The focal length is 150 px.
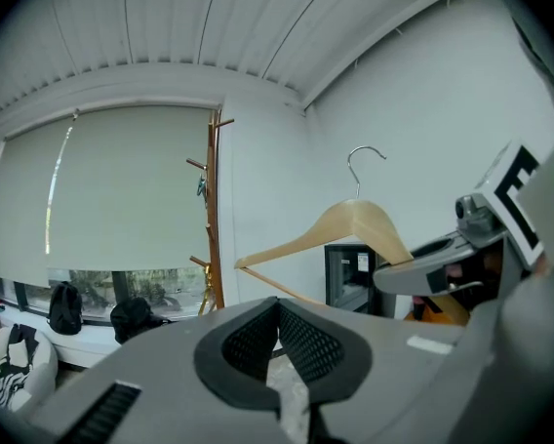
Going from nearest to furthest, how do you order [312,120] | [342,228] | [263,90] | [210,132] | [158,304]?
[342,228] → [210,132] → [158,304] → [263,90] → [312,120]

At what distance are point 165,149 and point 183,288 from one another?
125.0 cm

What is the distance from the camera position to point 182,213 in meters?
1.066

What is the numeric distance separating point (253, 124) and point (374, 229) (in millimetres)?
1514

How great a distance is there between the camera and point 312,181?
4.973ft

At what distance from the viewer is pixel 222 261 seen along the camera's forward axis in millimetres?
1001

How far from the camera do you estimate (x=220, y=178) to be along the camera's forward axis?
1.072 metres

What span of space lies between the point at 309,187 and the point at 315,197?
0.390ft

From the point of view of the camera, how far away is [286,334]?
86mm

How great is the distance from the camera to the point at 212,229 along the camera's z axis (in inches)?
19.97

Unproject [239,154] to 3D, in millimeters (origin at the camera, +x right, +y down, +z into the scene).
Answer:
(-316, -577, 1167)

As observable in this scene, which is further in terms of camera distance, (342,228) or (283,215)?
(283,215)

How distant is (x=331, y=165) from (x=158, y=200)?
1.634 m

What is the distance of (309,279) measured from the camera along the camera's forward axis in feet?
4.406

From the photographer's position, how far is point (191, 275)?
1.120 meters

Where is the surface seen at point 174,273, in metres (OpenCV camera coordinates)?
(-0.871, 0.438, 1.043)

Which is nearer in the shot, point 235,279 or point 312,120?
point 235,279

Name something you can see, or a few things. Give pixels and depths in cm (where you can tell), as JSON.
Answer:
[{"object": "free peg", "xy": [196, 163], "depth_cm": 51.9}, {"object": "wire hook", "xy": [350, 160]}]
